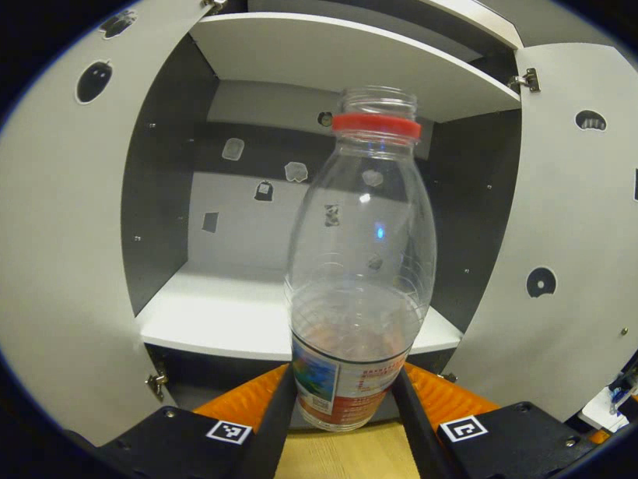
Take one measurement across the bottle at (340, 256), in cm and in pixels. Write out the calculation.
Real size ≈ 5.3 cm
Opposite edges: (289, 250), (434, 268)
Apparent size = sqrt((434 - 289)^2 + (268 - 250)^2) = 146 px
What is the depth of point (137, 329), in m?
0.204
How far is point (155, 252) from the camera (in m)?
0.293
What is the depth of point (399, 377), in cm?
11.9
